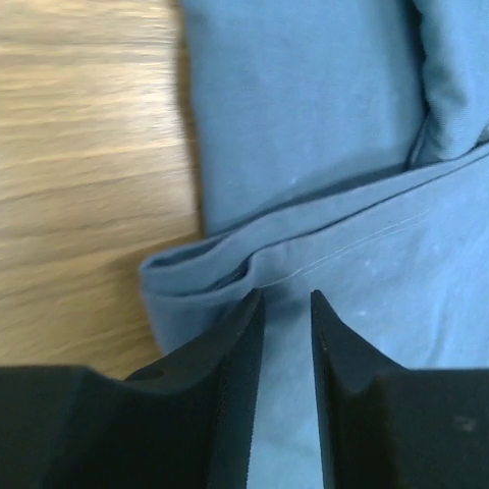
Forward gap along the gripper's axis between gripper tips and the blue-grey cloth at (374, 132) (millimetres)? 60 millimetres.
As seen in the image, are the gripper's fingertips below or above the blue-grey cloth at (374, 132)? Below.
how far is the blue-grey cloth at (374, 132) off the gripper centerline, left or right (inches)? 1.4 inches right.
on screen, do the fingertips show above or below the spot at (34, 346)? Above.
